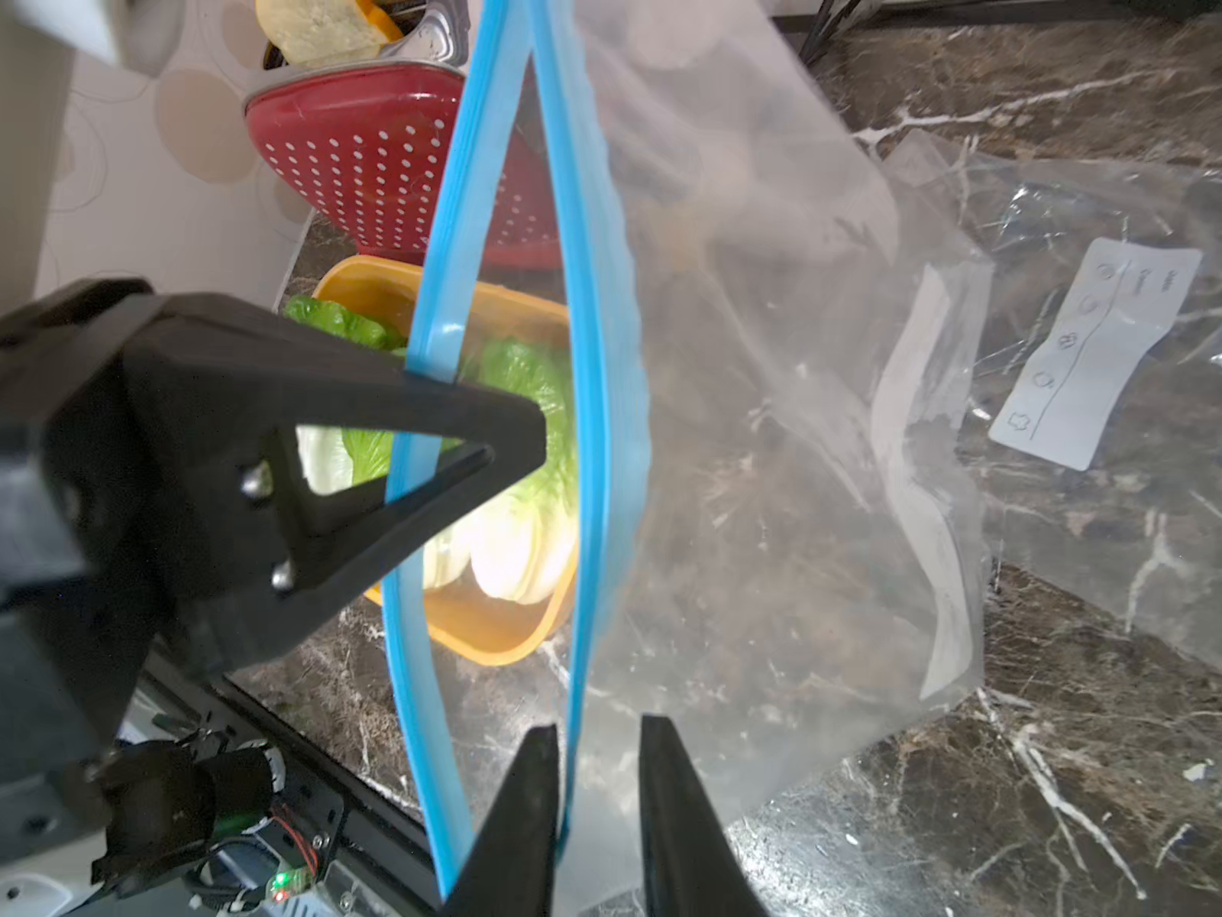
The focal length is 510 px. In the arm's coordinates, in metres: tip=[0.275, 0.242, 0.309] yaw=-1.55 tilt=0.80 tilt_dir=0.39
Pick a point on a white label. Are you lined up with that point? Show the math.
White label: pixel (1132, 284)
Where the gripper would land if lowered straight down: (750, 647)
Gap right in the image ≈ 0.252 m
Gap up in the image ≈ 0.213 m
Image right, in the arm's axes = (cos(yaw), sin(yaw)) = (cos(-1.55), sin(-1.55)) = (0.021, -1.000)
Image up, in the arm's axes = (-sin(yaw), cos(yaw)) = (1.000, 0.021)
Move = gap right · image right + gap up · image up = 0.252 · (0.021, -1.000) + 0.213 · (1.000, 0.021) = (0.218, -0.248) m
Goal = tip + move = (0.275, 0.242) + (0.218, -0.248) = (0.493, -0.006) m
Length of the move = √(0.218² + (-0.248)²) = 0.330 m
Lined up (within 0.02 m)? 0.330 ≥ 0.02, so no
